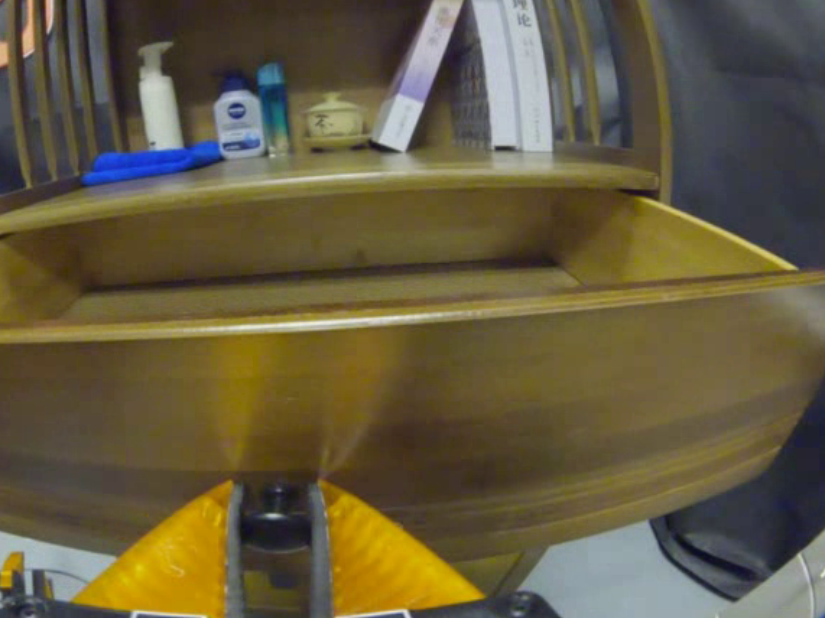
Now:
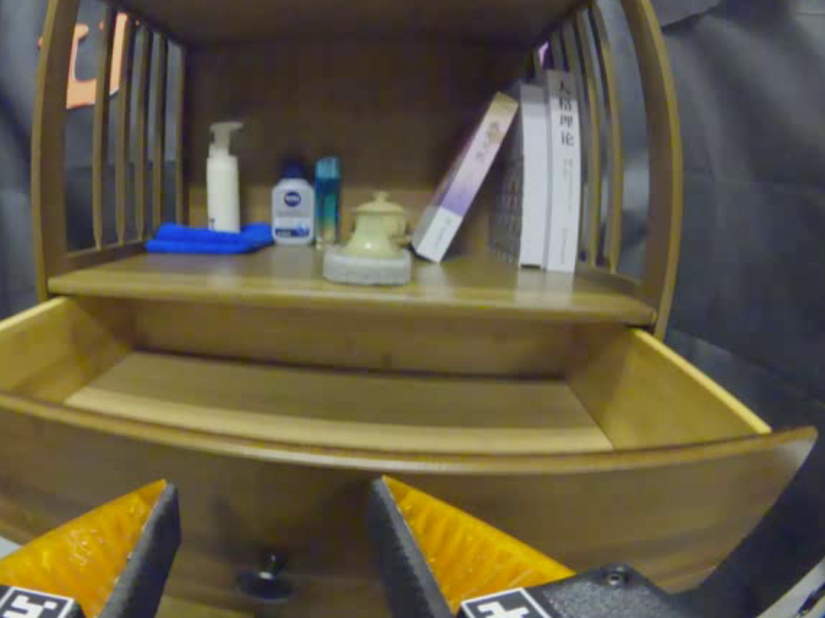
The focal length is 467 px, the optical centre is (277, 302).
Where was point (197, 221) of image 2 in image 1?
[136, 147]
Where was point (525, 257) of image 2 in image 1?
[497, 140]
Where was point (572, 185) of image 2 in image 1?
[537, 65]
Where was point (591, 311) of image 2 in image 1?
[581, 174]
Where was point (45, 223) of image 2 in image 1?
out of view
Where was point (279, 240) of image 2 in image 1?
[228, 154]
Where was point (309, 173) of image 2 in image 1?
[252, 83]
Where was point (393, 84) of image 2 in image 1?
out of view
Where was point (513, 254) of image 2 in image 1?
[484, 139]
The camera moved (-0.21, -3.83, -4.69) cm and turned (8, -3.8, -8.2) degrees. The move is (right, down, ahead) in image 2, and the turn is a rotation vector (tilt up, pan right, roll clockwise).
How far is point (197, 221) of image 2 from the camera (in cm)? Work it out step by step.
In image 1: (136, 147)
Lens distortion: too large to triangulate
Depth ≈ 71.7 cm
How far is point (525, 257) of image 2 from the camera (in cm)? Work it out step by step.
In image 1: (497, 140)
Lens distortion: too large to triangulate
Depth ≈ 47.2 cm
